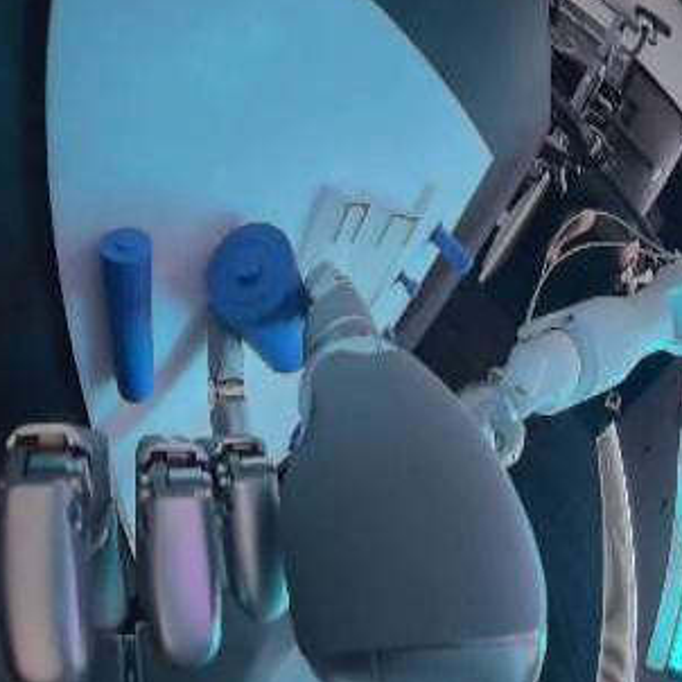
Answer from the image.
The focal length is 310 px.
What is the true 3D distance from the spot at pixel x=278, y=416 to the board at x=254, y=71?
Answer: Approx. 22.5 cm.
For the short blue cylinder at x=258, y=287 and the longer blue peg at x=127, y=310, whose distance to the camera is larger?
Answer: The short blue cylinder.
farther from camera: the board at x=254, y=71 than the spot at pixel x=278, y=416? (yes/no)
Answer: No.
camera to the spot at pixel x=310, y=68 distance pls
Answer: Approx. 9.2 cm.
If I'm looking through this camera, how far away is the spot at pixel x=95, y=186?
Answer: Approx. 5.8 cm.
